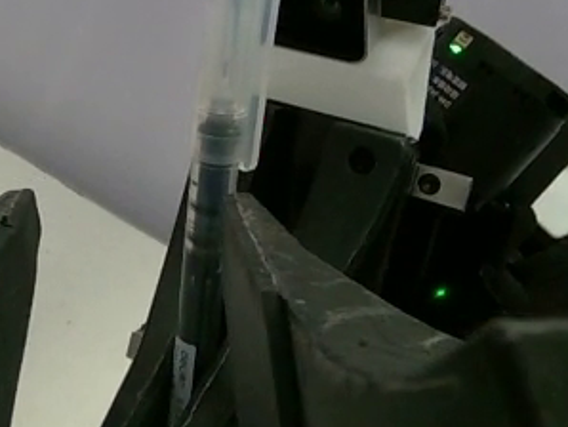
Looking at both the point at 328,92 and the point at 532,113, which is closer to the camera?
the point at 328,92

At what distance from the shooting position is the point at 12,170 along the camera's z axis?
770mm

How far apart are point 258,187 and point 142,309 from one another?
495mm

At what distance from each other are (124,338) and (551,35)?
0.470 meters

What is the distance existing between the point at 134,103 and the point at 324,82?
62.1 centimetres

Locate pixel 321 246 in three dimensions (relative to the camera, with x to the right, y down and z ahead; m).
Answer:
(0.009, 0.008, 0.200)

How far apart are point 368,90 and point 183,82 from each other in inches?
23.58

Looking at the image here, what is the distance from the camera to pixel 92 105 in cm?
82.7

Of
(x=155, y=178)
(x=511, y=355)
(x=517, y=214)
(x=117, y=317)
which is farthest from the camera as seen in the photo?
(x=155, y=178)

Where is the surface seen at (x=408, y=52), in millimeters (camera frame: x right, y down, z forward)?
(36, -47, 221)

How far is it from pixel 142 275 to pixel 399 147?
56.4cm

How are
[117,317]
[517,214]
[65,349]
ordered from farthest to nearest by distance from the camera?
[117,317] > [65,349] > [517,214]

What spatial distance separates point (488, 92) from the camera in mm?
274

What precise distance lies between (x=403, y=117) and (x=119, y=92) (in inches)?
25.25

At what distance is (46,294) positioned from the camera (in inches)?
25.03

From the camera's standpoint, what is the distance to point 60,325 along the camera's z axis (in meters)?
0.613

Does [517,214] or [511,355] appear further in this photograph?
[517,214]

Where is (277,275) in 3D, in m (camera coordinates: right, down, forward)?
(-0.001, 0.008, 0.108)

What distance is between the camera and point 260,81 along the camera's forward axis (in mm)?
151

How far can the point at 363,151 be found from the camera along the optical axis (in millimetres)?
204

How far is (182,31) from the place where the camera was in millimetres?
780

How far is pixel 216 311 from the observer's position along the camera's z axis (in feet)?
0.570

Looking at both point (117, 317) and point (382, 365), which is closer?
point (382, 365)
